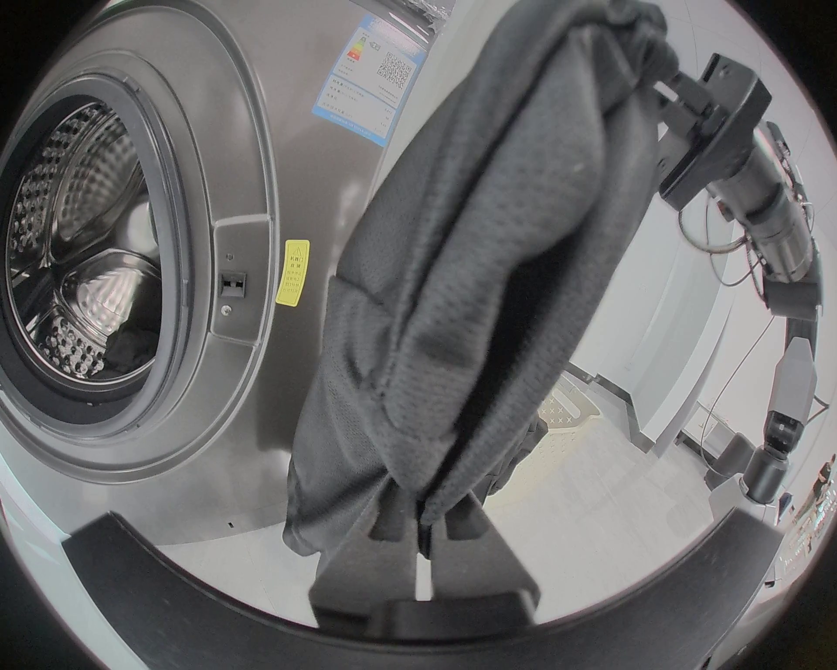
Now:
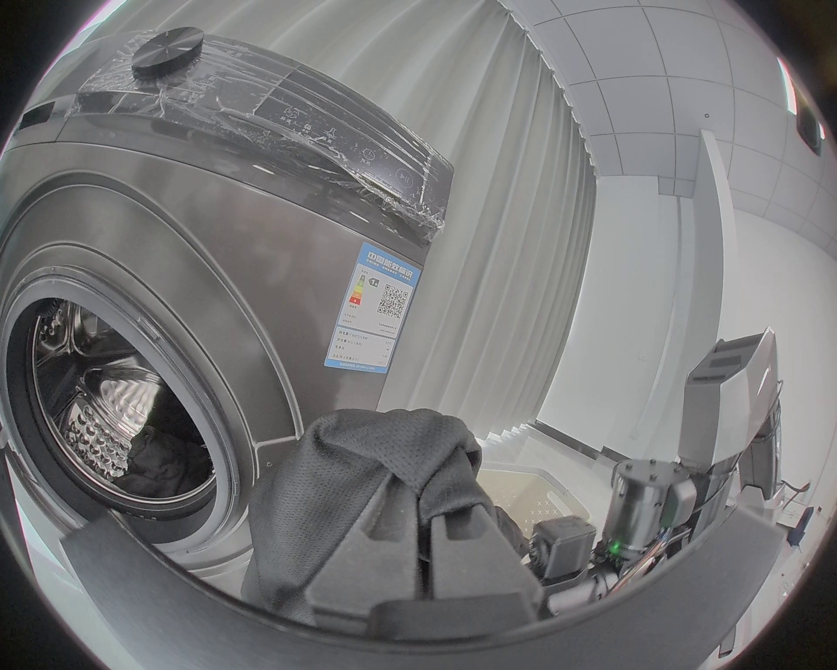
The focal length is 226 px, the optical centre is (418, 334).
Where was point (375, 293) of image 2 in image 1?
[375, 56]
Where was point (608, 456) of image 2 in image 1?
[601, 384]
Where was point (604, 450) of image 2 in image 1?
[598, 377]
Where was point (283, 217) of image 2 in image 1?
out of view
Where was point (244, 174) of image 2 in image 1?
out of view
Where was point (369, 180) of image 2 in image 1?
out of view
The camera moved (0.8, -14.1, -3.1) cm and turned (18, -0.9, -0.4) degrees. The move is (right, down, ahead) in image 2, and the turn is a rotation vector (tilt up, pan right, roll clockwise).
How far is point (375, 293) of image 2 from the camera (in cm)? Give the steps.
Same point in image 1: (375, 56)
Lens distortion: too large to triangulate
Estimated depth: about 19.6 cm
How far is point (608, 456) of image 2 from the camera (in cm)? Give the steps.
Same point in image 1: (601, 384)
Lens distortion: too large to triangulate
Estimated depth: about 156.4 cm
